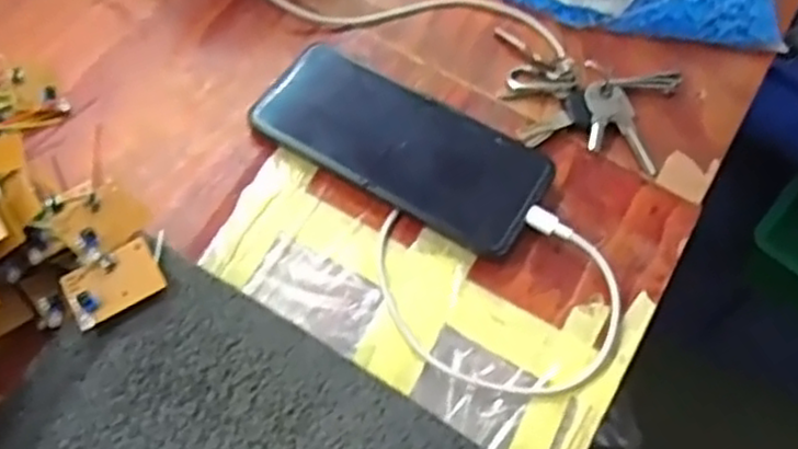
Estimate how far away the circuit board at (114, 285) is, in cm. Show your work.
Endpoints: (68, 306), (157, 260)
Physical span: about 4.8 cm
Apparent span = sqrt((157 - 68)^2 + (306 - 260)^2) = 100 px
Focal length: about 790 px
Depth = focal length * physical span / apparent span = 790 * 4.8 / 100 = 37.9 cm
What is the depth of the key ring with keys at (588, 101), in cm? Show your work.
Endpoints: (493, 32), (682, 79)
Physical span: about 12.1 cm
Apparent span = sqrt((682 - 493)^2 + (79 - 32)^2) = 195 px
Depth = focal length * physical span / apparent span = 790 * 12.1 / 195 = 49.0 cm
